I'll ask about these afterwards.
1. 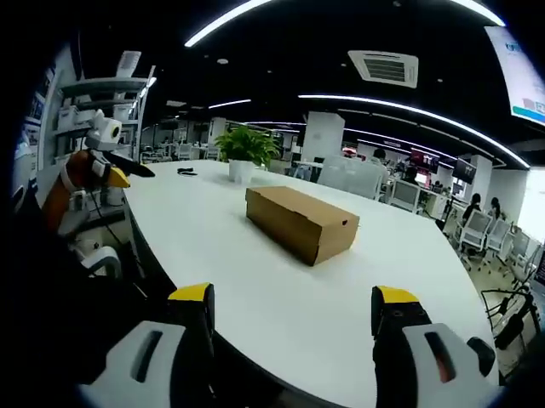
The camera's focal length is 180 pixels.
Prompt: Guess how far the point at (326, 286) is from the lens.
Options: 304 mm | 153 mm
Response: 304 mm

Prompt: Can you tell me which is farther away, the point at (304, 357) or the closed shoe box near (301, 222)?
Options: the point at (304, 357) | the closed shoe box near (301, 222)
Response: the closed shoe box near (301, 222)

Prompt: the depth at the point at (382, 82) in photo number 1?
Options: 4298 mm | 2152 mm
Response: 2152 mm

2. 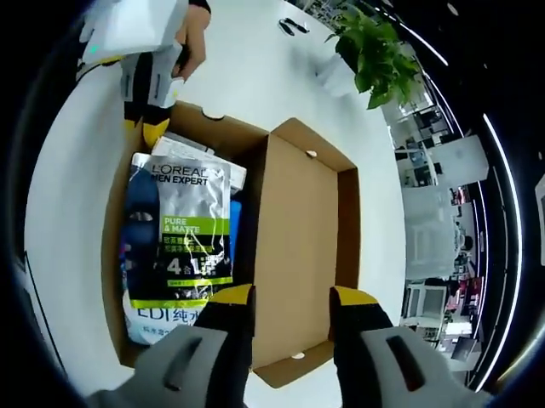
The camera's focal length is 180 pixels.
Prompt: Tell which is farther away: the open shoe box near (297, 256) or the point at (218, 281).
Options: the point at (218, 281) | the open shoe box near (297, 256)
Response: the open shoe box near (297, 256)

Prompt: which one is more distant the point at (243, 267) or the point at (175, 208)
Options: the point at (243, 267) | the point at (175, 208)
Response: the point at (243, 267)

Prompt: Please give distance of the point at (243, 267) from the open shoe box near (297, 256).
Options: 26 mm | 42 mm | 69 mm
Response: 69 mm

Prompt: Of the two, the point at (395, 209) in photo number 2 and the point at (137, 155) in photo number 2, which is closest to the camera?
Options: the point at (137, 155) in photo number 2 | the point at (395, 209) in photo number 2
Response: the point at (137, 155) in photo number 2

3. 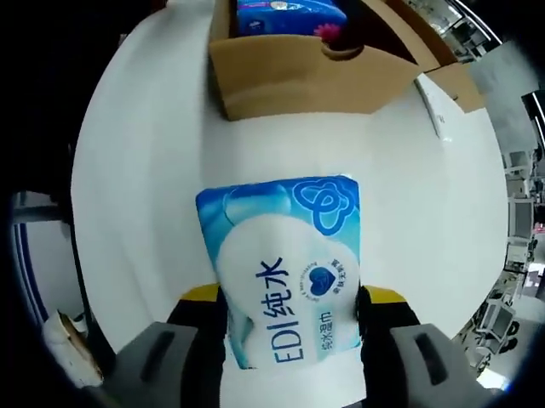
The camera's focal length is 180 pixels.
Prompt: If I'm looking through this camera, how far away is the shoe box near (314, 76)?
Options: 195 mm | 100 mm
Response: 100 mm

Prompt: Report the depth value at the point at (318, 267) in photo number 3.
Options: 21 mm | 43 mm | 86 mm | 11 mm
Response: 86 mm

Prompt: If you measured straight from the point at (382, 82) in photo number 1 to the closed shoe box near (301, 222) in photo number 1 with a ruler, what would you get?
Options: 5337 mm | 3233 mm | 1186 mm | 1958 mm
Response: 3233 mm

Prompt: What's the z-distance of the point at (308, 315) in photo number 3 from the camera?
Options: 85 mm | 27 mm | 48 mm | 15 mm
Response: 85 mm

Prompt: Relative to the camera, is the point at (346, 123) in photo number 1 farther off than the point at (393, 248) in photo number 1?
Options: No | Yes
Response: Yes

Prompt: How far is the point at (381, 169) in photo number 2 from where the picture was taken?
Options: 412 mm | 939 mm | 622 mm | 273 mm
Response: 622 mm

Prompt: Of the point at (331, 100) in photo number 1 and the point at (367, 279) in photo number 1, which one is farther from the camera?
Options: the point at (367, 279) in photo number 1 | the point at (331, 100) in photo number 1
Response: the point at (331, 100) in photo number 1

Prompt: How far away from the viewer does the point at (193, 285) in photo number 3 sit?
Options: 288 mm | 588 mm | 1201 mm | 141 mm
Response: 141 mm

